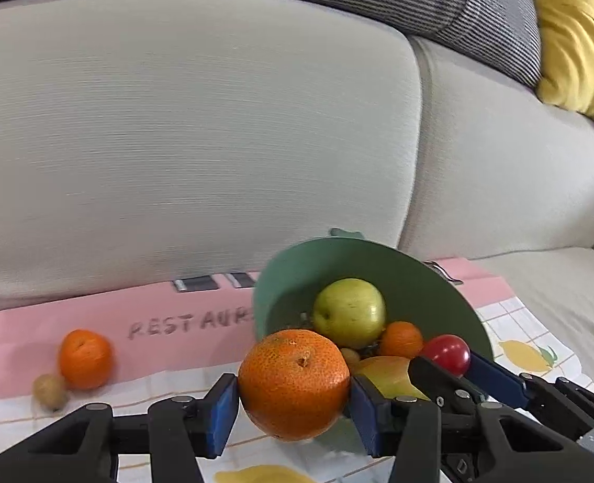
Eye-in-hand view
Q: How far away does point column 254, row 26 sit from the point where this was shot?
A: 35.2 cm
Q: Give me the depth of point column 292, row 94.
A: 38.0 cm
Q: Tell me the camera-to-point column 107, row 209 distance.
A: 33.1 cm
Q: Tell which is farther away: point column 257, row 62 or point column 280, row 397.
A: Point column 257, row 62
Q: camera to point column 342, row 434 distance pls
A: 22.9 cm
